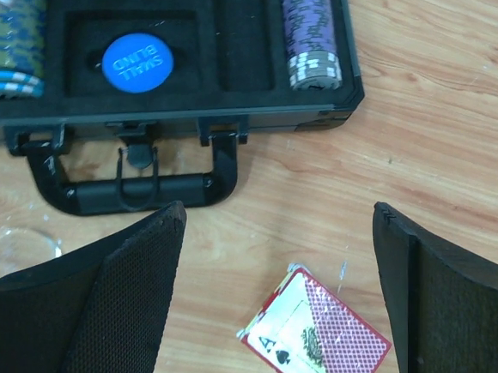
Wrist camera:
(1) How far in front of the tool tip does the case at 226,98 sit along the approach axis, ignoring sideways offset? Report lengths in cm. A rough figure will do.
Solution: 12 centimeters
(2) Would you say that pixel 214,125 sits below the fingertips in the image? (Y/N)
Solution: N
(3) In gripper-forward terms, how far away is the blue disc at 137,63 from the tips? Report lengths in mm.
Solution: 153 millimeters
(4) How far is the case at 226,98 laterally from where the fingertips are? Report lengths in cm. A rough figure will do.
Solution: left 4 centimeters
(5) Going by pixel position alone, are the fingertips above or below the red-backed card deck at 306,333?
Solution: above
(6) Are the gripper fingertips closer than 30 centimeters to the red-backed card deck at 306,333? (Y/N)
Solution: Y
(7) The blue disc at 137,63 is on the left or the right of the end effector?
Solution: left
